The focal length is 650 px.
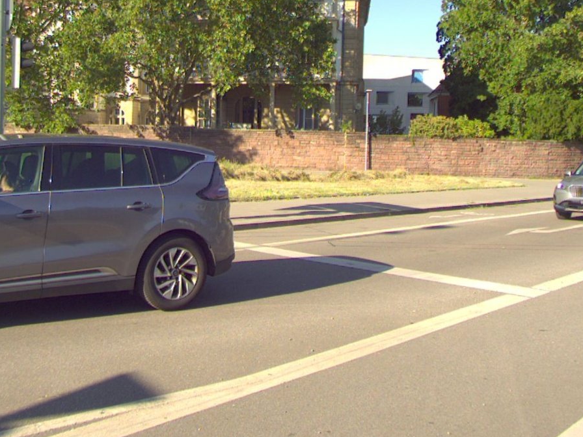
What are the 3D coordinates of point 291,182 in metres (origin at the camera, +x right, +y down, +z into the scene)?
(-0.04, -1.21, 22.54)

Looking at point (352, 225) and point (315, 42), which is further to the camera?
point (315, 42)

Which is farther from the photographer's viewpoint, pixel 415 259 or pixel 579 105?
pixel 579 105

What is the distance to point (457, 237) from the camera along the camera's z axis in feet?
41.2

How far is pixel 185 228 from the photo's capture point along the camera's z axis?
252 inches

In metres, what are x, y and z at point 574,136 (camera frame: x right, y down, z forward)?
(17.10, -5.04, 43.20)

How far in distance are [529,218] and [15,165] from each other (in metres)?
13.1

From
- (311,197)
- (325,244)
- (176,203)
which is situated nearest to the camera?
(176,203)

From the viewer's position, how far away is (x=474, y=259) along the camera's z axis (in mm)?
10152

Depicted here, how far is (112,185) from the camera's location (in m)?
5.83

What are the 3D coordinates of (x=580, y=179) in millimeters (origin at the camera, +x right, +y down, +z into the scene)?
(7020, -1015, 17488)

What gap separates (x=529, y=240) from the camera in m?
12.5

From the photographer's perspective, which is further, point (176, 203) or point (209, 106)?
point (209, 106)

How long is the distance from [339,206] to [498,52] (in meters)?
36.9

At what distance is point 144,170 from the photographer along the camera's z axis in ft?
19.8

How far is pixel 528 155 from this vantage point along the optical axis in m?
41.4

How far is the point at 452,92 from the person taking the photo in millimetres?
78440

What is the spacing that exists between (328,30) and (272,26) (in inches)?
205

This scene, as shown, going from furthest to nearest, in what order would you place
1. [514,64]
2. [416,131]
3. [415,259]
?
[514,64]
[416,131]
[415,259]

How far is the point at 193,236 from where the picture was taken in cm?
635

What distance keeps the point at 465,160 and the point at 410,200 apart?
21.6 metres

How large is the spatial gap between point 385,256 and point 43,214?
585 cm

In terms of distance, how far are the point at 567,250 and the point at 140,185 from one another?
7.91 meters
